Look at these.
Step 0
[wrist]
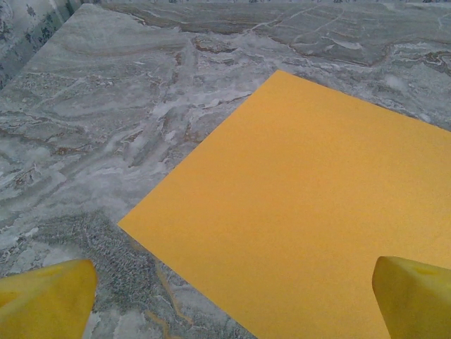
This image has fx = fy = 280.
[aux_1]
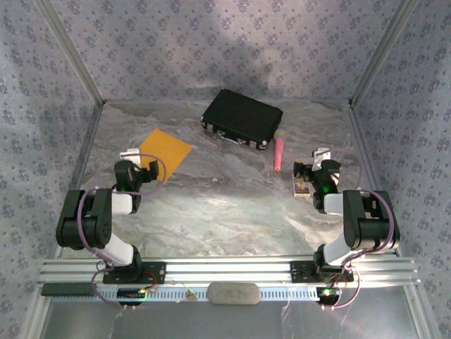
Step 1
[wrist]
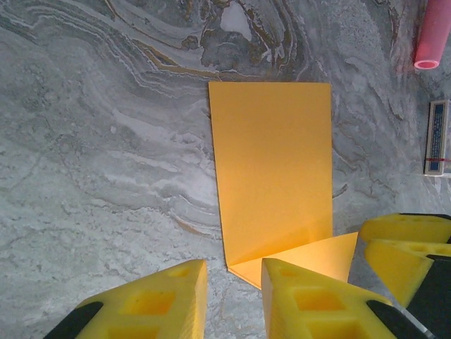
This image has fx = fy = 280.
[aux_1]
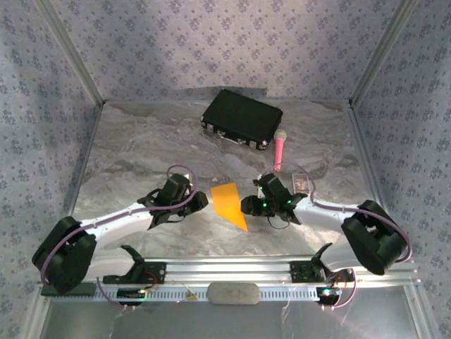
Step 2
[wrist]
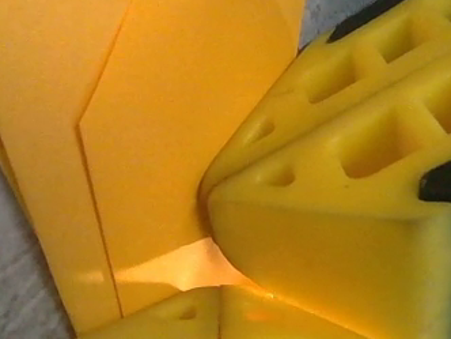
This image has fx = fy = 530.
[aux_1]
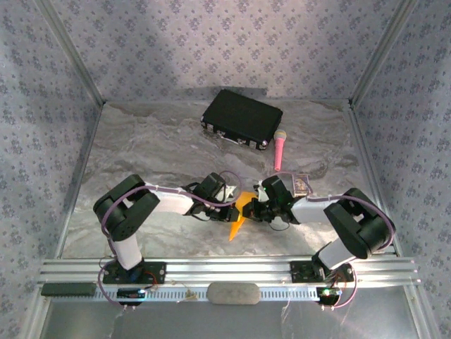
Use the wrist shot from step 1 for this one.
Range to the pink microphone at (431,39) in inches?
11.0 inches
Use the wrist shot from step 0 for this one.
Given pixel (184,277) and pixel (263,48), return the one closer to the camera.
pixel (184,277)
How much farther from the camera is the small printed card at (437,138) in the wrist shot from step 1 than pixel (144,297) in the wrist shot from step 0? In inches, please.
7.0 inches
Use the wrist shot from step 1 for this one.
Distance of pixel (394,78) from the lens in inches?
10.6 inches
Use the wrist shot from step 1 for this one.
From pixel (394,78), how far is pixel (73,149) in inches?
11.4 inches
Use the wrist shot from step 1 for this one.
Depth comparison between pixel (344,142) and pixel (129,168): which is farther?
pixel (344,142)
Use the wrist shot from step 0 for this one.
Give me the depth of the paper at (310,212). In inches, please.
6.7 inches
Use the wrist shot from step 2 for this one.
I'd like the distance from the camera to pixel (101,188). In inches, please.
2.8 inches
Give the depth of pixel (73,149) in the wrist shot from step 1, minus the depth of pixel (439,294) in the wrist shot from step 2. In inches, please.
1.6 inches
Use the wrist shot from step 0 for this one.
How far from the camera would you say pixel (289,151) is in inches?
7.9 inches
